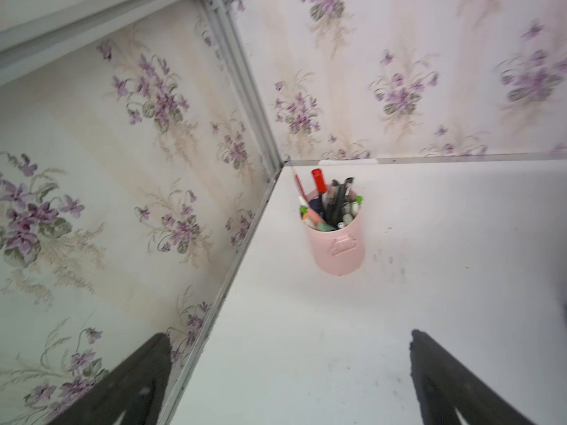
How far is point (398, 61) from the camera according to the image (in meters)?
0.437

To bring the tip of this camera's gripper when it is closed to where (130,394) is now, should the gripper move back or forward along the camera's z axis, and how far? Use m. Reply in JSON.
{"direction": "back", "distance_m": 0.025}

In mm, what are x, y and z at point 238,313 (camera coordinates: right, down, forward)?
(-78, 166, 425)

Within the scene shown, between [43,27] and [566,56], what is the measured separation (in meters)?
0.691

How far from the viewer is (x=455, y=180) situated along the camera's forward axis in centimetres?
45.9

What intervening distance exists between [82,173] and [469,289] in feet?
1.733

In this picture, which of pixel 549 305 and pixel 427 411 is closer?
pixel 427 411

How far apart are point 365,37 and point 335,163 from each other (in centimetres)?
25.4

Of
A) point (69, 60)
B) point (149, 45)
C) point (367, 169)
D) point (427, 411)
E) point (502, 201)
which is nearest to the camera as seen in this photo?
point (427, 411)

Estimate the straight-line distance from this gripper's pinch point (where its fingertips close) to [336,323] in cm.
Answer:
30.0

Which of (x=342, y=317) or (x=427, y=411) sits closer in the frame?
(x=427, y=411)

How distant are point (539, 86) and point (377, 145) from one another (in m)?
0.281

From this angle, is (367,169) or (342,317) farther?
(367,169)

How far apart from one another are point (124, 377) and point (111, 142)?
1.084 feet

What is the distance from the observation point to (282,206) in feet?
1.843

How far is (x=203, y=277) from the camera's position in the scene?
0.469 m

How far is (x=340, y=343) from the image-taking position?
34.4 centimetres

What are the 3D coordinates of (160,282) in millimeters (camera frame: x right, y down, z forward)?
(-194, 104, 388)

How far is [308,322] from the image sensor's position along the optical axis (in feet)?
1.241

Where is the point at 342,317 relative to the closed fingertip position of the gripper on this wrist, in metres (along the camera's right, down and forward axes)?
(0.088, 0.102, 0.270)

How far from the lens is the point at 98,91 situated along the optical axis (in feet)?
0.993

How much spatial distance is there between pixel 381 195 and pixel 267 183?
0.316 metres

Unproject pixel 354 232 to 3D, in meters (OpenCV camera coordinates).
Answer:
(0.105, 0.027, 0.345)

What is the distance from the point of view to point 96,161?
0.303 m

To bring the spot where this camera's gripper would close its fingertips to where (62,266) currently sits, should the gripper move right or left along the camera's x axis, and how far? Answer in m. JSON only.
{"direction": "left", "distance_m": 0.250}

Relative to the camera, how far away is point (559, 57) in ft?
1.181

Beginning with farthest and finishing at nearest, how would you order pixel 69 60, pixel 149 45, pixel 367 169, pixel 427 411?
pixel 367 169, pixel 149 45, pixel 69 60, pixel 427 411
